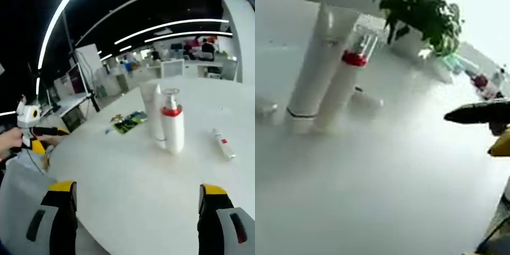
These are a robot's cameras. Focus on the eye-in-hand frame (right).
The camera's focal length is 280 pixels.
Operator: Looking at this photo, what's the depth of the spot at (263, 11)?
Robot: Close to 80.7 cm.
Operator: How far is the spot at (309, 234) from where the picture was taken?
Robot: About 26.0 cm.
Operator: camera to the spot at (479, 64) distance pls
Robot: 232.4 cm, roughly.
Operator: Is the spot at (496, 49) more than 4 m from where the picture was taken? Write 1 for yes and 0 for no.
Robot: 0
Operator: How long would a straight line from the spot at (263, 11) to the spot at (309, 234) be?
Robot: Looks like 80.4 cm.
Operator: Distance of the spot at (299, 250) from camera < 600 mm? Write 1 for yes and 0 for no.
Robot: 1
